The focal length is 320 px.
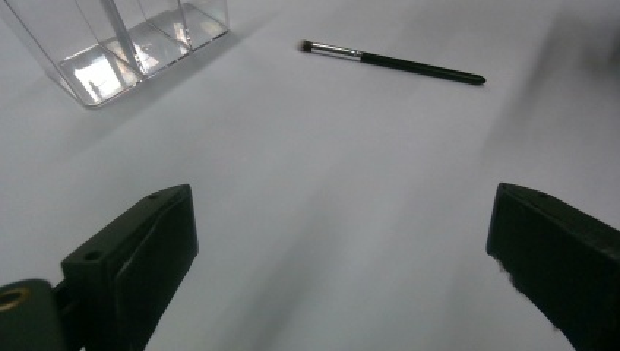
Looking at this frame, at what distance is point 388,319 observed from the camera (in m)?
0.16

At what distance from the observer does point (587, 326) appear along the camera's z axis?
6.4 centimetres

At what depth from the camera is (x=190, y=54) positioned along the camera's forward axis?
0.24 m

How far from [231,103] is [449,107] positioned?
0.16m

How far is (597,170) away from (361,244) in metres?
0.18

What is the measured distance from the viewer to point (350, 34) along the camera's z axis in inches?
10.93

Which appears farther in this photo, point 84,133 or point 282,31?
point 282,31

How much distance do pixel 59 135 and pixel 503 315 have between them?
27.6 cm

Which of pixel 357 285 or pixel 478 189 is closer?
pixel 357 285

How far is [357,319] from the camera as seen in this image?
155 millimetres

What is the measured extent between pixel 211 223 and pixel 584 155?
0.851 feet

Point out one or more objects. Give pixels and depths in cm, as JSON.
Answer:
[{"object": "loose brush", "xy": [388, 62], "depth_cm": 25.5}]

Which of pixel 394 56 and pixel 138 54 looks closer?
pixel 138 54

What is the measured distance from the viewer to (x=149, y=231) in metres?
0.07

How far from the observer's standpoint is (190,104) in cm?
21.9

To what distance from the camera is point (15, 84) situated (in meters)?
0.21

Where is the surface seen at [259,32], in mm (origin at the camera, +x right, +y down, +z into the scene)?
(-43, -121, 267)

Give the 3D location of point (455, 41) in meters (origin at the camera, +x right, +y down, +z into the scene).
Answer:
(0.132, -0.122, 0.286)
